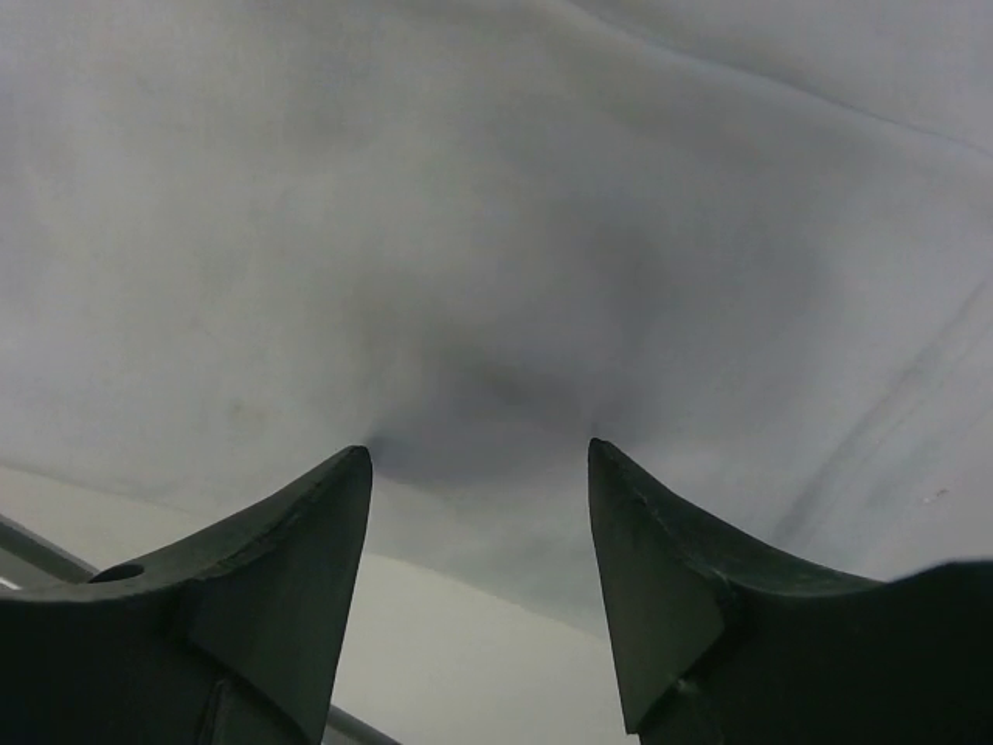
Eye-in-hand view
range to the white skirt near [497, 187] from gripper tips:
0.065 m
